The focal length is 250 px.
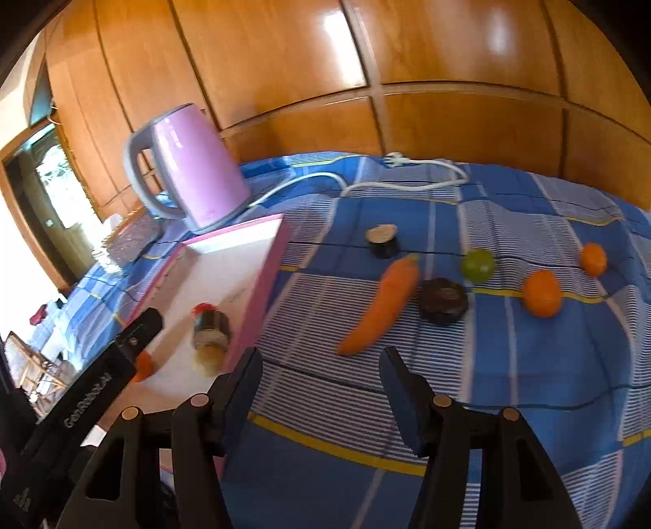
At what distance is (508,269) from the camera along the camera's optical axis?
7.72 inches

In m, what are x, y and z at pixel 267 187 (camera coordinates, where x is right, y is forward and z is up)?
(-0.112, 0.504, 0.207)

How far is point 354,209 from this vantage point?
323 millimetres

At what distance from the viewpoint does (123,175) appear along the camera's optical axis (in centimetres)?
74.0

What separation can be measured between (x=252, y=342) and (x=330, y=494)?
136 millimetres

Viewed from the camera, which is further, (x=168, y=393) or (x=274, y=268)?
(x=274, y=268)

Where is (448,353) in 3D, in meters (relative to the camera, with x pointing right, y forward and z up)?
(0.094, 0.161, -0.051)

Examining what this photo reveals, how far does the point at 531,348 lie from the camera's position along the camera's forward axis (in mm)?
136

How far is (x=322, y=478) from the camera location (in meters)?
0.119

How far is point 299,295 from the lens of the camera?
0.245 m

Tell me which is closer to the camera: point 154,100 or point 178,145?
point 178,145

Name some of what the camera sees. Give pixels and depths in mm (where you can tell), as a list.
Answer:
- carrot [383,303]: 188 mm
- blue plaid cloth [529,366]
- dark round fruit [444,300]: 174 mm

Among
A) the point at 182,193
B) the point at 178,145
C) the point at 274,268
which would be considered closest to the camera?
the point at 274,268

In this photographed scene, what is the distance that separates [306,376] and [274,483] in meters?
0.084

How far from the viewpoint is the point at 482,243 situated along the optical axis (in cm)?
23.2

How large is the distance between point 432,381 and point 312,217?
26.7 centimetres

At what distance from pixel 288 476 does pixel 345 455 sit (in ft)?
0.131

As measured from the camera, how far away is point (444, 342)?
0.169 metres
